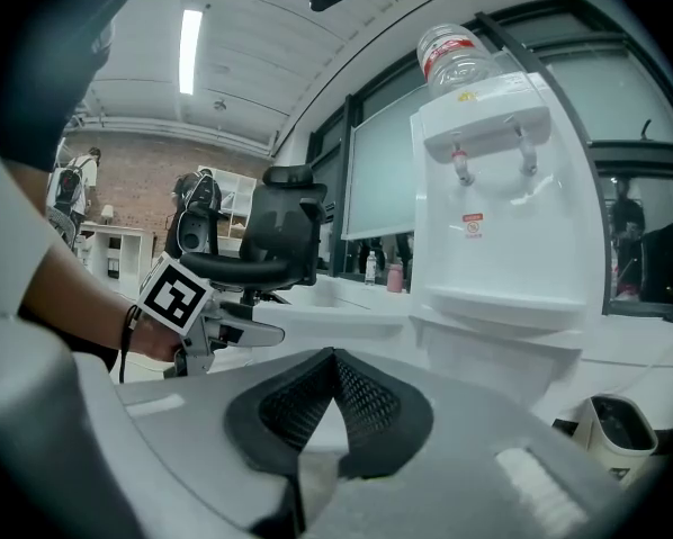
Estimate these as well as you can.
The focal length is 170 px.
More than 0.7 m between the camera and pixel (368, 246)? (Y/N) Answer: Y.
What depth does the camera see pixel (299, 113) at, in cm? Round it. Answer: It's 185 cm away.
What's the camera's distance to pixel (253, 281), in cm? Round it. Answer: That's 54 cm.
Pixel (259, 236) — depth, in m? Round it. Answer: Around 0.95 m.
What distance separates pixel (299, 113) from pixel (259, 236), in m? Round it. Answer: Looks like 2.19 m.
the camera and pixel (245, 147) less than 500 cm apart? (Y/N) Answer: Y.
